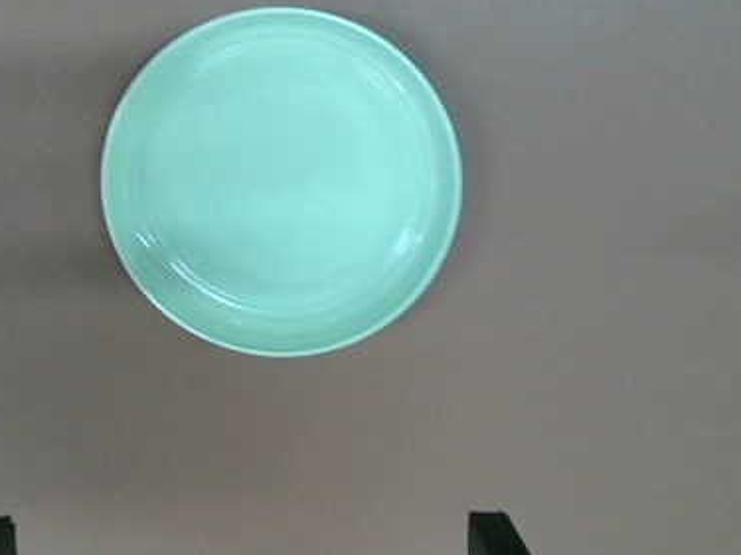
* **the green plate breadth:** 0.197 metres.
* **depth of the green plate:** 0.440 metres.
